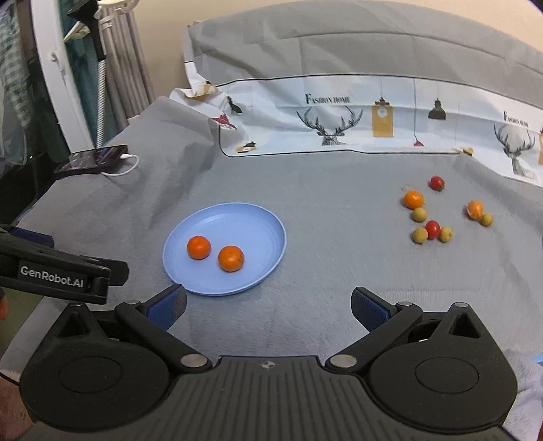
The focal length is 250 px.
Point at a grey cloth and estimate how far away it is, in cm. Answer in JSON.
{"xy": [342, 213], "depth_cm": 45.0}
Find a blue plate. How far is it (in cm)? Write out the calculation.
Location: (249, 227)
Opposite edges: (163, 263), (285, 235)
Span in the image = √((285 − 163)² + (263 − 235)²) = 125 px
Actual span ≈ 19.8 cm
Depth = focal length × actual span / span in the image = 250 × 19.8 / 125 = 39.6 cm
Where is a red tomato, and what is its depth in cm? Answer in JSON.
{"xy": [432, 227], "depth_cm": 36.4}
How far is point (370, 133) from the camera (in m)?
0.655
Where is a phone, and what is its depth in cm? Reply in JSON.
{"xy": [95, 161], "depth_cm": 36.7}
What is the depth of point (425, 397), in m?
0.038
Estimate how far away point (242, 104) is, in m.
0.680
